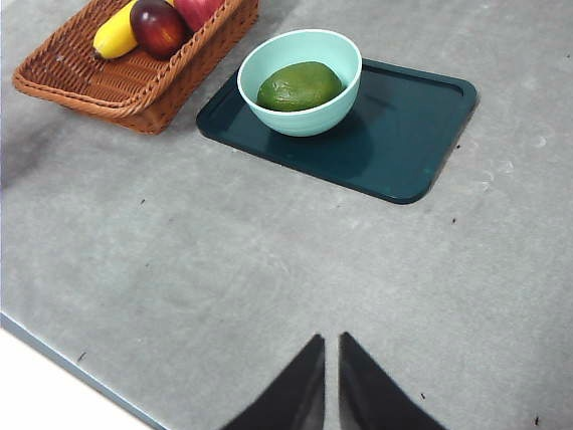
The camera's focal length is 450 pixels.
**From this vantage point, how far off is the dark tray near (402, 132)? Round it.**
I'd estimate 17 inches.

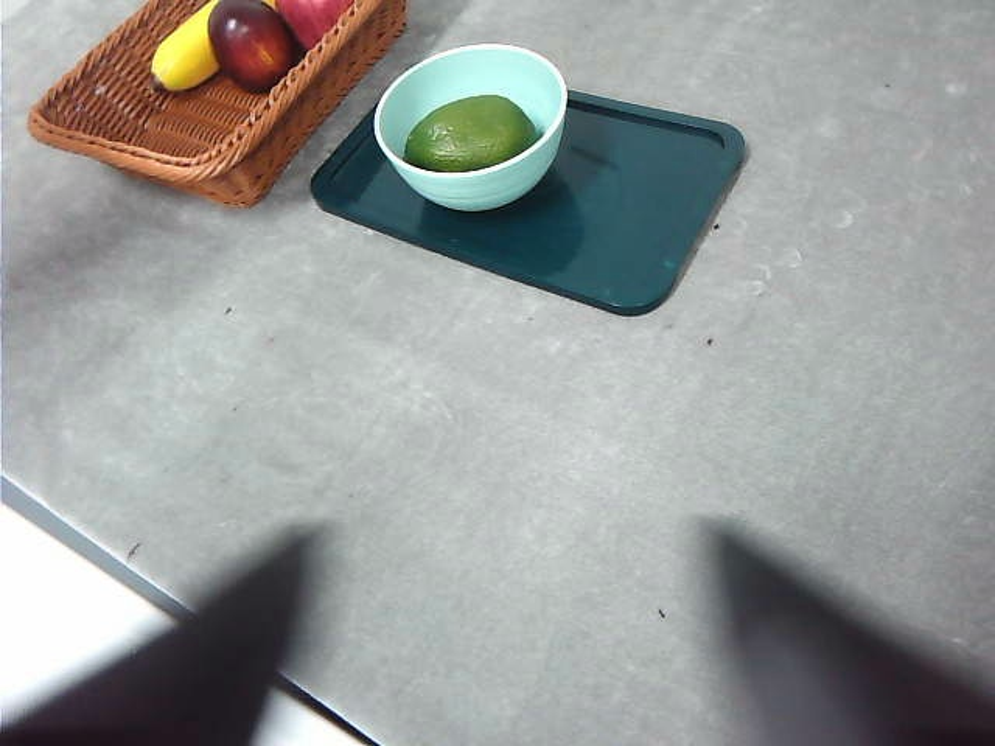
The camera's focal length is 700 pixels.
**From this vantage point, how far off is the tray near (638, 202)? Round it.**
I'd estimate 17 inches.

